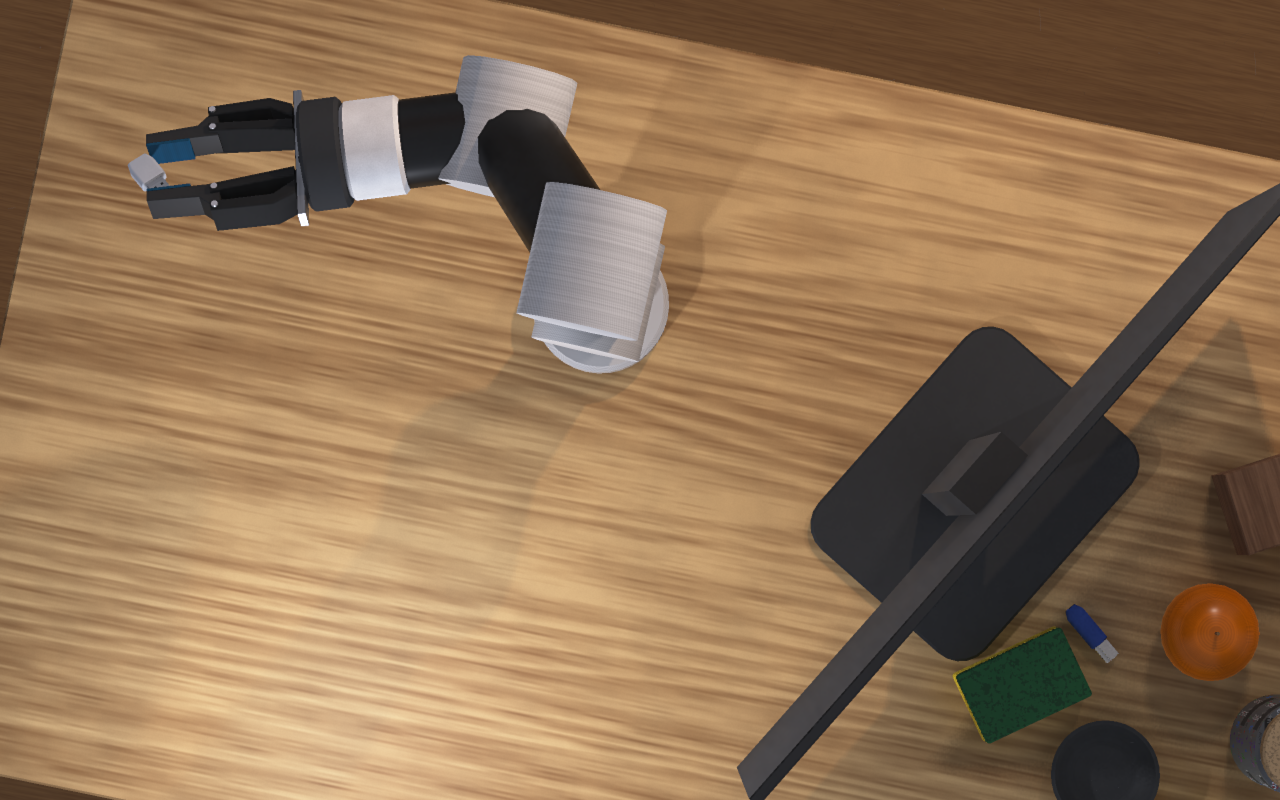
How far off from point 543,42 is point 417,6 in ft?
0.331

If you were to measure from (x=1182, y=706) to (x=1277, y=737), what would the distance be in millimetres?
158

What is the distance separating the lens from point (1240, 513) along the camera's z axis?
9.704ft

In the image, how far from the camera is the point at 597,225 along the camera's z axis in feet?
8.163

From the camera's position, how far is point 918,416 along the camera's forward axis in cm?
301.4

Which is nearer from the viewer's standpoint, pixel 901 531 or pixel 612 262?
pixel 612 262

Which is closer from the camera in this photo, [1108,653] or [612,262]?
[612,262]

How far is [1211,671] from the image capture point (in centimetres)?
296.1

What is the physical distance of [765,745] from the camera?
282.0cm

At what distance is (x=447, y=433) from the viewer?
9.921 feet

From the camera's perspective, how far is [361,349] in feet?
9.928

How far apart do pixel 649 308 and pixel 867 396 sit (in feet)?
0.842

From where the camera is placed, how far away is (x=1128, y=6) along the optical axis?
395.4 cm

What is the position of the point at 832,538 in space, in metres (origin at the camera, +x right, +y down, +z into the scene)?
(0.147, 0.106, 3.011)

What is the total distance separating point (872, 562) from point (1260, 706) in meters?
0.312

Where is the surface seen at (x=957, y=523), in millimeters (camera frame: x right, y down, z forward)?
(231, 90, 2862)

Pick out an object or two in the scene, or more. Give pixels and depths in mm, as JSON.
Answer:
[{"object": "plug", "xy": [1090, 632], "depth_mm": 3006}, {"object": "monitor", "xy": [985, 483], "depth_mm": 2742}]

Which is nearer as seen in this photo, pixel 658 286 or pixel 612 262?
pixel 612 262
